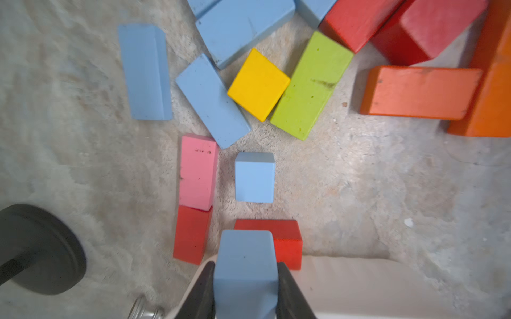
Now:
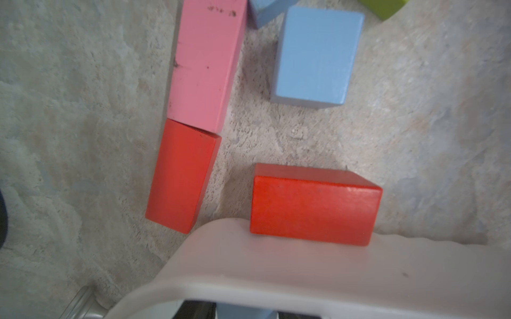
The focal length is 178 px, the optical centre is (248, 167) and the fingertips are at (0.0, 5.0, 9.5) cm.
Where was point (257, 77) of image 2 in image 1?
[230, 171]
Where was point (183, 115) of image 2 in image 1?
[188, 203]
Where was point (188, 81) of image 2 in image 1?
[189, 186]
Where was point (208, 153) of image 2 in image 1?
[205, 221]
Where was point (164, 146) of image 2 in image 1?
[179, 218]
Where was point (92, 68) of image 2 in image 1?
[130, 173]
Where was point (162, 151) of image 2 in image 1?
[178, 221]
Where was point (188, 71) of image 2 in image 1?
[188, 181]
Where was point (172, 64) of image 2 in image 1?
[178, 174]
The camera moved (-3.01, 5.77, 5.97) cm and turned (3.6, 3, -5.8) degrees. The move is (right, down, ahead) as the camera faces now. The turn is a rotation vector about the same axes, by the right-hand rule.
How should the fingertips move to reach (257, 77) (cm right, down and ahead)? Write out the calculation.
Match in image 1: (230, 171)
Lens distortion: small
With the camera's turn undone = (230, 171) rotated by (-3.6, -3, 5.8) degrees = (220, 180)
Parallax in y = 180 - 77 = 103 px
Pixels from centre = 180 - 167 = 13 px
Depth = (focal length × move down - pixels from centre × move ahead) / parallax = (178 × 5.77 - 13 × 5.97) / 103 = (1027.06 - 77.61) / 103 = 949.45 / 103 = 9.2 cm
Right of the camera ≈ 0.5 cm
Down from the camera ≈ -4.4 cm
From the fingertips = (right, down, depth) - fingertips = (0.5, -4.4, 9.2) - (0.0, 5.0, 9.5) = (0.5, -9.4, -0.3) cm
If I closed now, would that point be between the fingertips? no
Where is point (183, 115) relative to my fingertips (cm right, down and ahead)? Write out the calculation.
Match in image 1: (188, 203)
Lens distortion: small, but non-square pixels can throw off triangulation
Depth ≈ 9.1 cm
Right of the camera ≈ -3.3 cm
Down from the camera ≈ -2.5 cm
From the fingertips = (right, down, depth) - fingertips = (-3.3, -2.5, 9.1) - (0.0, 5.0, 9.5) = (-3.3, -7.5, -0.4) cm
If I closed now, would that point be between the fingertips? no
